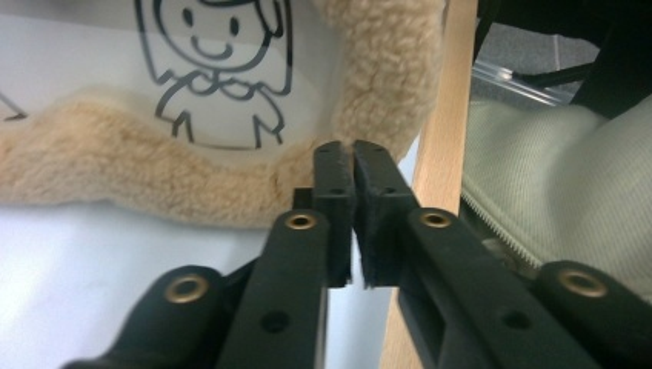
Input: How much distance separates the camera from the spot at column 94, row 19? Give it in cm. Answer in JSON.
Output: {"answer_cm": 9.6}
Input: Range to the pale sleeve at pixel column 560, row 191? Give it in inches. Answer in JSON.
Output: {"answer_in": 7.7}
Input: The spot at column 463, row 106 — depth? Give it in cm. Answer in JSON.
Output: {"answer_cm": 20.7}
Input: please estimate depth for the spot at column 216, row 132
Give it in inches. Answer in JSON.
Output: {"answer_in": 4.8}
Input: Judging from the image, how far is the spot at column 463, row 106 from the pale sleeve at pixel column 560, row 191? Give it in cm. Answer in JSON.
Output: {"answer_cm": 7.5}
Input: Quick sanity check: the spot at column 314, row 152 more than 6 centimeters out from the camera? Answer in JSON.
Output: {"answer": true}
